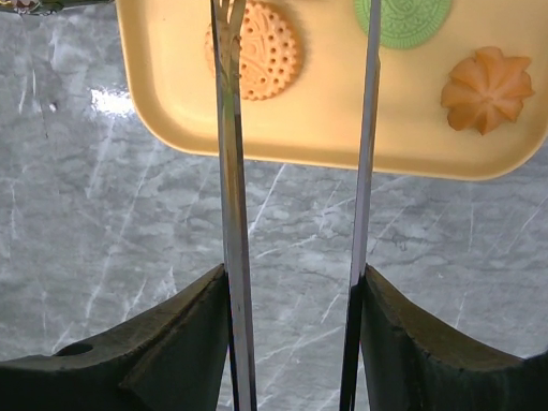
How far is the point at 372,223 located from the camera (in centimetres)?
26.1

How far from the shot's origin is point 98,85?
253 millimetres

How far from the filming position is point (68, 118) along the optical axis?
267mm

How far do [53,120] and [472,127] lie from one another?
9.70 inches

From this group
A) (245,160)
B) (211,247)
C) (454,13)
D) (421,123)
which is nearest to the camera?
(454,13)

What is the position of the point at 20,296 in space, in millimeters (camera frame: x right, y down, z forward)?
(-204, 74, 353)

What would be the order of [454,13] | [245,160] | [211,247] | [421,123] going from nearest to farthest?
[454,13]
[421,123]
[245,160]
[211,247]

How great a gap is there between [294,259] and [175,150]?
0.340 feet

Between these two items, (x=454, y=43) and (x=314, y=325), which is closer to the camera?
(x=454, y=43)

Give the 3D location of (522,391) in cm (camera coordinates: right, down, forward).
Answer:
(2.4, 1.8, 3.7)

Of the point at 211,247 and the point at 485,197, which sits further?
the point at 211,247

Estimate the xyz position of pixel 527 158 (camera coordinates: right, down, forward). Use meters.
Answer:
(0.131, -0.025, 0.209)

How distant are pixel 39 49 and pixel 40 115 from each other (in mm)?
40

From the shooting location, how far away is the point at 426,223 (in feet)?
0.833

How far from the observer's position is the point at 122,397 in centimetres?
6.5

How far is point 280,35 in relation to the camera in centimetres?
20.8

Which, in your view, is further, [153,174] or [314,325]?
[314,325]

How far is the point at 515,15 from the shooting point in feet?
0.629

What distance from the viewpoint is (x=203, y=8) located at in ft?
0.718

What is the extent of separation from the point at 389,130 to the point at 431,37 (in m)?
0.051

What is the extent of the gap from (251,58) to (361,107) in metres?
0.063

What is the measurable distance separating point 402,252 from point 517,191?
7.7 centimetres

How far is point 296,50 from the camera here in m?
0.211
